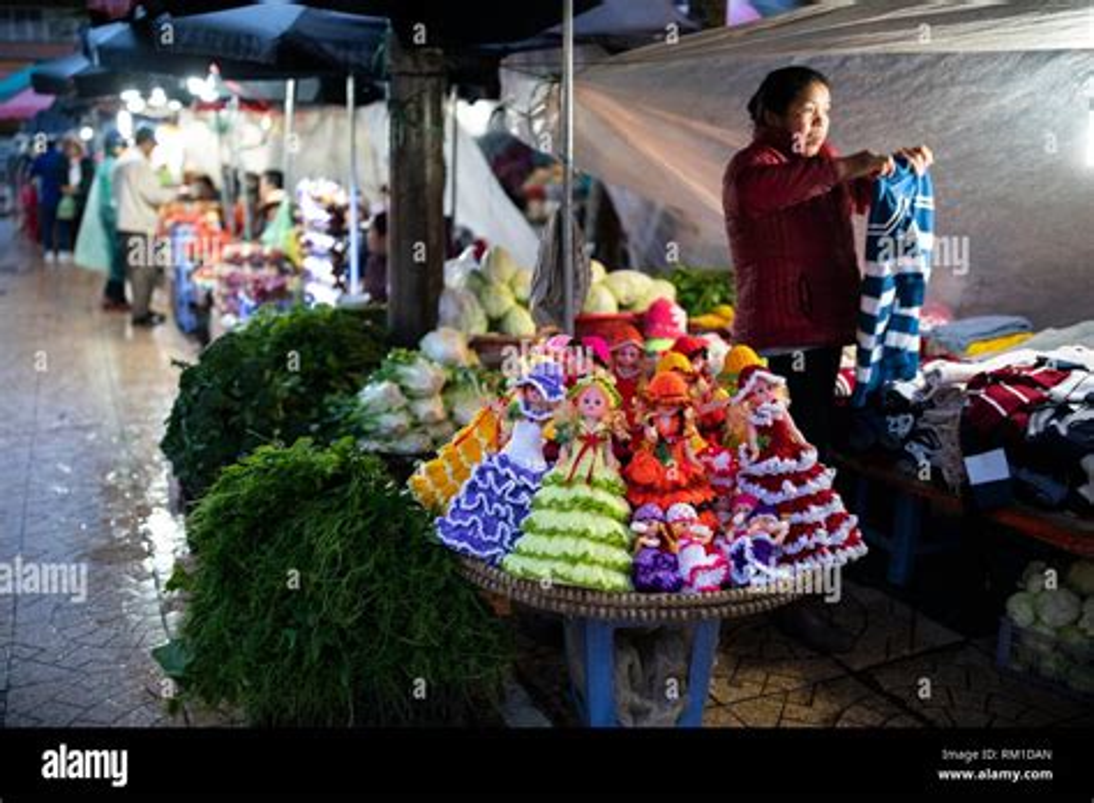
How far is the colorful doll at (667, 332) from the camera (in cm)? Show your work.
Edge pixels: (655, 299), (655, 359)
Real size: about 34.7 cm
Apparent size = 359 - 299 = 60 px
Focal length: about 1070 px
Depth = focal length * real size / apparent size = 1070 * 34.7 / 60 = 618.8 cm
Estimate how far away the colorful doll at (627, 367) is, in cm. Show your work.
Edge pixels: (630, 324), (630, 423)
Real size: about 33.9 cm
Apparent size = 423 - 324 = 99 px
Depth = focal length * real size / apparent size = 1070 * 33.9 / 99 = 366.4 cm
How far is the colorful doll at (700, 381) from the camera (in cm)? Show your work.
Edge pixels: (683, 335), (722, 441)
Real size: about 37.8 cm
Apparent size = sqrt((722 - 683)^2 + (441 - 335)^2) = 113 px
Depth = focal length * real size / apparent size = 1070 * 37.8 / 113 = 357.9 cm
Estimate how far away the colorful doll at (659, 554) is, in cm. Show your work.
Edge pixels: (655, 505), (658, 593)
Real size: about 26.0 cm
Apparent size = sqrt((658 - 655)^2 + (593 - 505)^2) = 88 px
Depth = focal length * real size / apparent size = 1070 * 26.0 / 88 = 316.1 cm
